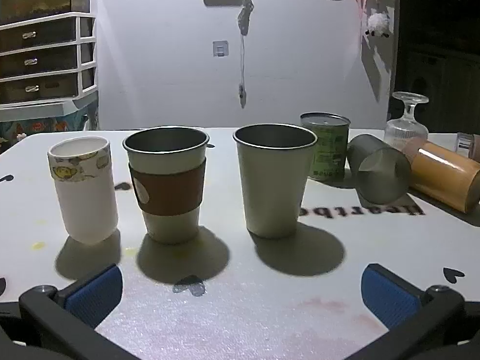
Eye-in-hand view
1. If sunlight bounced off a mirror at the grey cup located at (378,168) and landed on the plain metal cup located at (273,180), which way in the frame would the reflected light travel, right or left? Return JSON.
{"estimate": "left"}
2. Along the camera's left-right direction, which way would the white cup located at (84,190) have to move to get closer to the grey cup located at (378,168): left or right? Return JSON.
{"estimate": "right"}
3. A puck slides from the white cup located at (84,190) horizontally toward the right border of the image. Will it go over the image's central vertical line? Return JSON.
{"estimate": "yes"}
